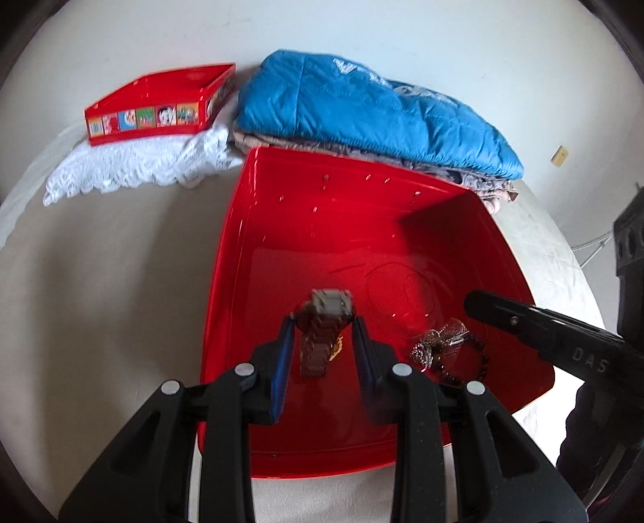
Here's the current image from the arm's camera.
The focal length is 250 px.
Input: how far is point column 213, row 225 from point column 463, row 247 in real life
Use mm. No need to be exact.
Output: 271
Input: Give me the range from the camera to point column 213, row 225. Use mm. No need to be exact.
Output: 216
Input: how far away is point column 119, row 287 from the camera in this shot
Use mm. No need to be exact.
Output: 157
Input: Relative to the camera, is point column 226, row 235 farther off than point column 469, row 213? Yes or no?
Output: No
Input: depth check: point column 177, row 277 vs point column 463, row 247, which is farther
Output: point column 463, row 247
